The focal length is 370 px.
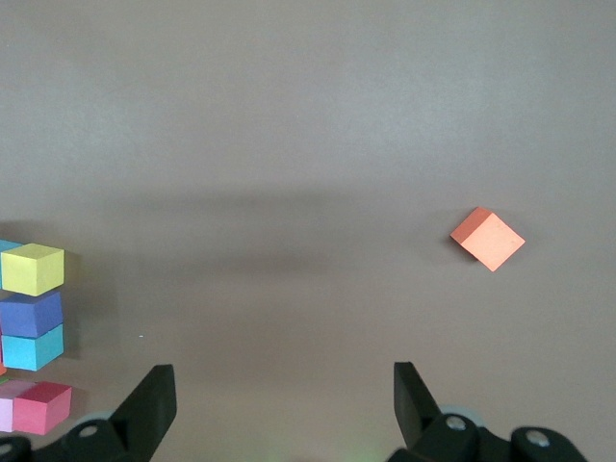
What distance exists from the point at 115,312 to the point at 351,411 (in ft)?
1.473

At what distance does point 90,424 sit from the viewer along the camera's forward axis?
105 millimetres

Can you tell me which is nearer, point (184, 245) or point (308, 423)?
point (184, 245)

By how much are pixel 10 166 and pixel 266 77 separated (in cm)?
45.6

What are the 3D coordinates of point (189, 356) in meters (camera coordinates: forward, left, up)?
(0.656, 0.215, -0.220)

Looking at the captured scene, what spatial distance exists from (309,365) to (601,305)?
1.527 ft

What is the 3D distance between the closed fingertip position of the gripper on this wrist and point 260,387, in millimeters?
541

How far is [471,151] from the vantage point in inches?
21.06

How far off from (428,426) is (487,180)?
503 millimetres

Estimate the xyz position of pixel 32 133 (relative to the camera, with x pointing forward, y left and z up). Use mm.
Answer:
(599, 452, 161)

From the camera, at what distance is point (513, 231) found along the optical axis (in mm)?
503

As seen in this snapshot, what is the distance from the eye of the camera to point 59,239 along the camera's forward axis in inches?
24.95

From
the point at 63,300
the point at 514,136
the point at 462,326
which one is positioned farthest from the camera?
the point at 63,300

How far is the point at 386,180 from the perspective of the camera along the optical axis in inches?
21.91

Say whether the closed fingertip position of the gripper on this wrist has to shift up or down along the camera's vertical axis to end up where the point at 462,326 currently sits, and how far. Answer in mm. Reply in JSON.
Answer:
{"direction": "down", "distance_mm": 91}

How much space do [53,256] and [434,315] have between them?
0.626 meters

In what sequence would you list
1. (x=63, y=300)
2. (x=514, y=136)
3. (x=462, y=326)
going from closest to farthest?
(x=514, y=136)
(x=462, y=326)
(x=63, y=300)

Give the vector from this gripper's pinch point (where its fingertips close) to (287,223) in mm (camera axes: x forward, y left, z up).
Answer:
(423, 25, 74)

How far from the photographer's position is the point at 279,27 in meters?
0.526

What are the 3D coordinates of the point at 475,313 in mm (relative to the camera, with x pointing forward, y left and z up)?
(586, -262, -128)

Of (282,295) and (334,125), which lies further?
(282,295)

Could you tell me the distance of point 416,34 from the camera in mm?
510

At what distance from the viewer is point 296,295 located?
0.611 meters

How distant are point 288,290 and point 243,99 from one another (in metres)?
0.304

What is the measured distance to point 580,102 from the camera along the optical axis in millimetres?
506

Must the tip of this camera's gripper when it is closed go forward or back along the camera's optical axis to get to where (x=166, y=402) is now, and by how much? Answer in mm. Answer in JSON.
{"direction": "back", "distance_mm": 20}

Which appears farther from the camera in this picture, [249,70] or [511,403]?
[511,403]
